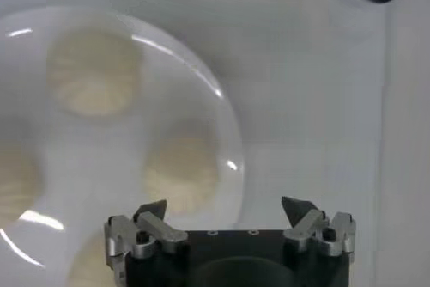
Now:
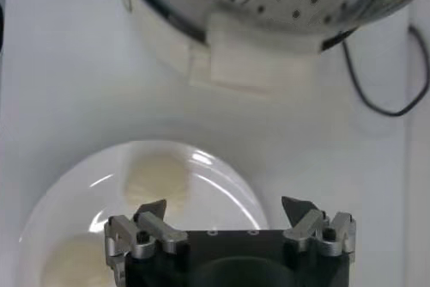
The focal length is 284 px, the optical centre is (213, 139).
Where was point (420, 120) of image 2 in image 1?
[400, 25]
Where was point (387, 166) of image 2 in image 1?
[366, 73]
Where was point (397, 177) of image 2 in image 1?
[376, 86]
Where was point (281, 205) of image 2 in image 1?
[253, 111]
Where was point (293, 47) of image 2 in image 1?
out of view
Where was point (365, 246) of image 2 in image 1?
[342, 160]
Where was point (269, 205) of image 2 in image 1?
[239, 110]
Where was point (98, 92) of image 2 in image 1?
out of view
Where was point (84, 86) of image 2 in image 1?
out of view
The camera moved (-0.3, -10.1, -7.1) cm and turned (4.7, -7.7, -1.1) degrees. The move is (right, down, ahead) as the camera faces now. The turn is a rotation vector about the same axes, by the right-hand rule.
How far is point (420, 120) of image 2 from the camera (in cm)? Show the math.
Match in image 1: (400, 25)
Lens distortion: small
Corrected for the turn = (400, 25) rotated by (-4.7, 7.7, 1.1) degrees = (456, 45)
Disparity in y = 45 - 120 = -75 px
Pixels from centre = 45 - 139 = -94 px
Depth = (focal length * move down - pixels from centre * move ahead) / disparity = (284 * (-10.1) - (-94) * (-7.1)) / (-75) = (-2868.4 - 667.4) / (-75) = -3535.8 / (-75) = 47.1 cm
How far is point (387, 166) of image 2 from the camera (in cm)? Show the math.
Match in image 1: (366, 73)
Lens distortion: small
Corrected for the turn = (366, 73) rotated by (-4.7, 7.7, 1.1) degrees = (418, 96)
Disparity in y = 96 - 166 = -70 px
Pixels from centre = 96 - 139 = -43 px
Depth = (focal length * move down - pixels from centre * move ahead) / disparity = (284 * (-10.1) - (-43) * (-7.1)) / (-70) = (-2868.4 - 305.3) / (-70) = -3173.7 / (-70) = 45.3 cm
